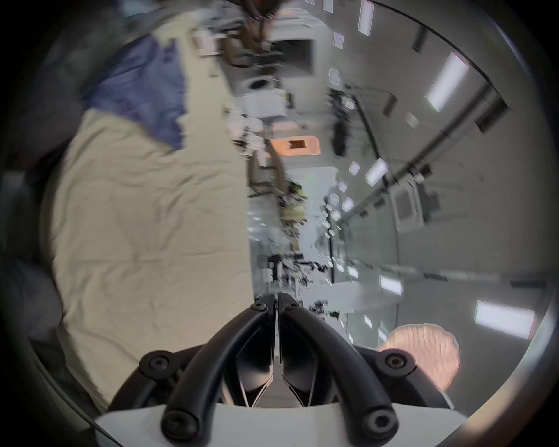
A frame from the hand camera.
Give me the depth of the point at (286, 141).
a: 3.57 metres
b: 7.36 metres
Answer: b
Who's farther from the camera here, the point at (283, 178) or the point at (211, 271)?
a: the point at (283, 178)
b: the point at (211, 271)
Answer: a
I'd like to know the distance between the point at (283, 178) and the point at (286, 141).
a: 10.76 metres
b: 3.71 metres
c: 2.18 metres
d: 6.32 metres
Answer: d
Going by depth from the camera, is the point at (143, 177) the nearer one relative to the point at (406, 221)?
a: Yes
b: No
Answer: a
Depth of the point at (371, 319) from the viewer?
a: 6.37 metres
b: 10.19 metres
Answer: a
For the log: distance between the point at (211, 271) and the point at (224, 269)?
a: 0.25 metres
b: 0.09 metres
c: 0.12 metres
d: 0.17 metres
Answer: c
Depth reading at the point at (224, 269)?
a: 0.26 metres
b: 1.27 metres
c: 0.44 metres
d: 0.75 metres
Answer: d
